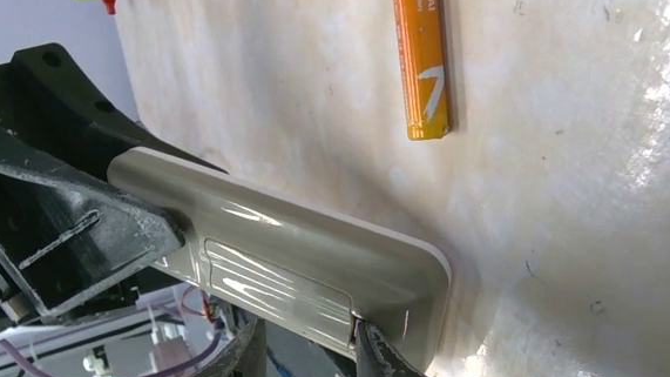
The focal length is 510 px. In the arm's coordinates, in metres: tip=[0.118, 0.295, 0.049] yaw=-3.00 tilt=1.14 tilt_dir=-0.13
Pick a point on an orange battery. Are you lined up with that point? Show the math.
Orange battery: pixel (425, 4)
Going straight down, the gripper lands at: (336, 324)
Gap right in the image ~ -0.005 m (as if seen from straight overhead; perspective puts the point's pixel right of the landing spot)
Gap up in the image ~ 0.085 m
Image right, in the arm's axes = (cos(yaw), sin(yaw)) = (cos(-3.00), sin(-3.00)) = (-0.990, -0.141)
Image up, in the arm's axes = (-sin(yaw), cos(yaw)) = (0.141, -0.990)
Move = gap right * image right + gap up * image up = -0.005 * (-0.990, -0.141) + 0.085 * (0.141, -0.990) = (0.017, -0.083) m
New position = tip + move = (0.118, 0.295) + (0.017, -0.083) = (0.135, 0.212) m
Length of the move = sqrt(0.017**2 + (-0.083)**2) = 0.085 m
Lined up (within 0.02 m)? 0.085 >= 0.02, so no
